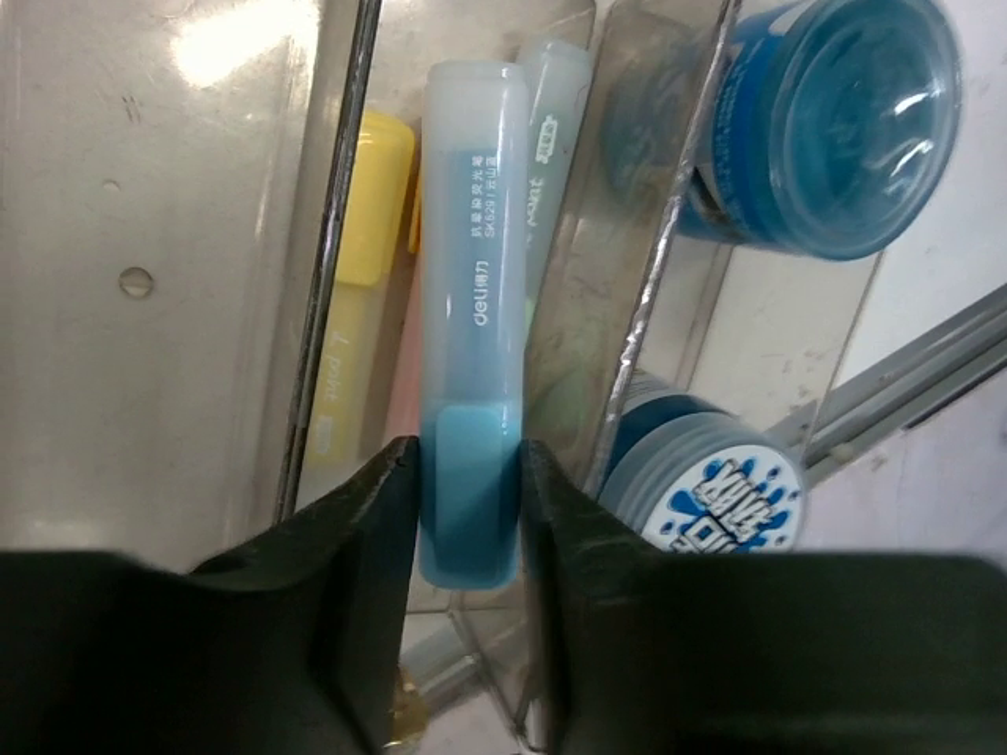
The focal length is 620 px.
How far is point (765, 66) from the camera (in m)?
0.141
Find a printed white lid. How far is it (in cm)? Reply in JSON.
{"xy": [716, 472], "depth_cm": 16.8}
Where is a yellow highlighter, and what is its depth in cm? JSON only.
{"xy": [354, 283], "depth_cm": 16.9}
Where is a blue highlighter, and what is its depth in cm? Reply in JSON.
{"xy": [469, 283], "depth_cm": 13.3}
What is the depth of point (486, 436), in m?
0.136
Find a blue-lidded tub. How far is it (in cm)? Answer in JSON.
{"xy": [834, 126], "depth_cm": 14.3}
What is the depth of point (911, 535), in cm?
34.0
